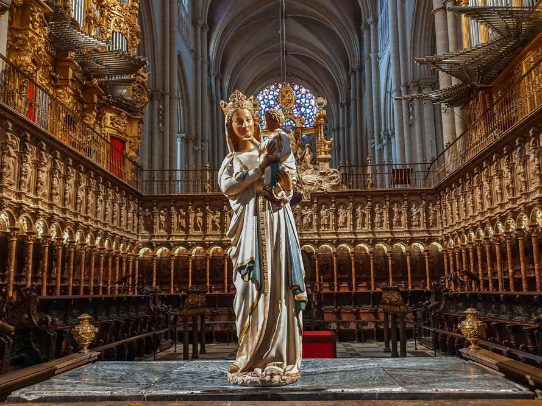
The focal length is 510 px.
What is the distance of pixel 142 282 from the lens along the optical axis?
13.1m

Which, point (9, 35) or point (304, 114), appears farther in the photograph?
point (304, 114)

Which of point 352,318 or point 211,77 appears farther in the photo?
point 211,77

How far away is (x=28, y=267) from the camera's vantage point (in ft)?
33.7

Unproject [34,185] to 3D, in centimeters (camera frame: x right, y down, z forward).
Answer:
(-500, -36, 1073)

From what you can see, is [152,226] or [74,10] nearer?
[74,10]

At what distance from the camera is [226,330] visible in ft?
45.4

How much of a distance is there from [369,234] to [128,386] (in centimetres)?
1453

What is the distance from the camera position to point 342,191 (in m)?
17.5

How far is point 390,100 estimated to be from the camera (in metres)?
29.0

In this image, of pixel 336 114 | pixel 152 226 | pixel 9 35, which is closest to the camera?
pixel 9 35

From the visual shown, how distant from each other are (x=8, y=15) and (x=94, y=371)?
361 inches

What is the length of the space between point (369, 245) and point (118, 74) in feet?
32.7

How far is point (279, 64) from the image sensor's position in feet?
158

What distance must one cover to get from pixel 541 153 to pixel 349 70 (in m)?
32.3

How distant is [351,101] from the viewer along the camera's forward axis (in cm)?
3799

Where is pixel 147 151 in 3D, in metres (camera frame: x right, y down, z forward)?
(-5.41, -2.25, 22.35)

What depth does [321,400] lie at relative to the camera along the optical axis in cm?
303

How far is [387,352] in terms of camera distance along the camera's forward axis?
10.5m

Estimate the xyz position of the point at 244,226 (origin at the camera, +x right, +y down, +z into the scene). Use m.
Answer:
(-0.20, 0.18, 3.78)

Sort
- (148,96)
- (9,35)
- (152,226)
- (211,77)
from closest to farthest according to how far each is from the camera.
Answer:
(9,35), (152,226), (148,96), (211,77)

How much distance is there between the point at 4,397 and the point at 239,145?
2.43 metres

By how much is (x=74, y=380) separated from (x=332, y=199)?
14.5 meters
